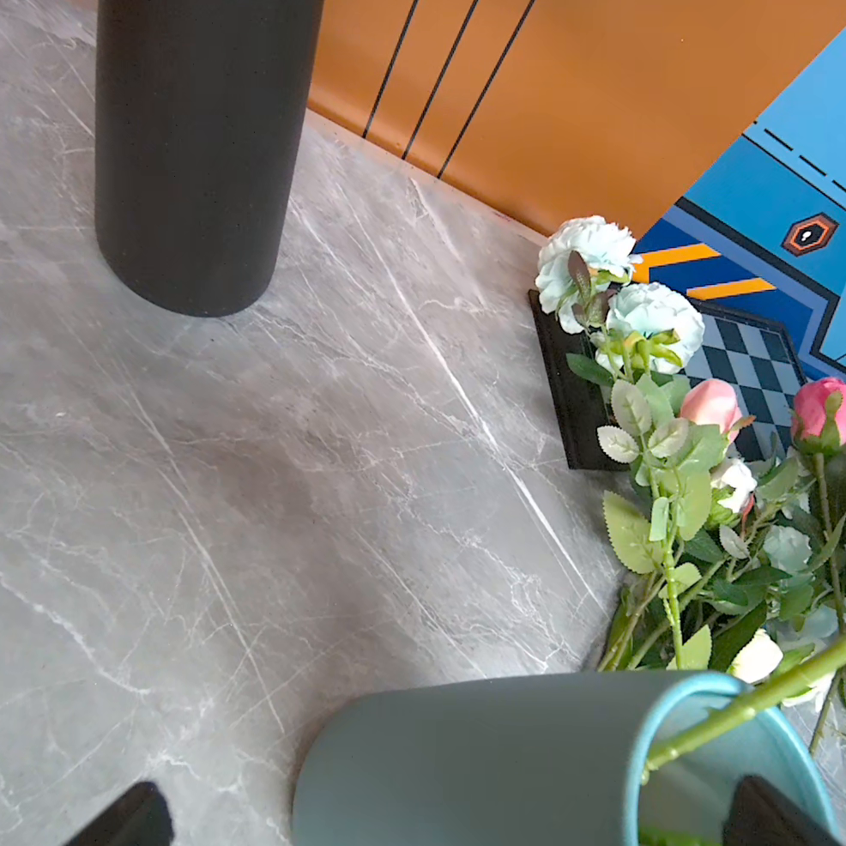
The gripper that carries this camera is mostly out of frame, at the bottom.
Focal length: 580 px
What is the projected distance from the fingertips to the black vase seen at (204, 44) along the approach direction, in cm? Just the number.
20.9
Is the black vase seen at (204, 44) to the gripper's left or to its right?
left
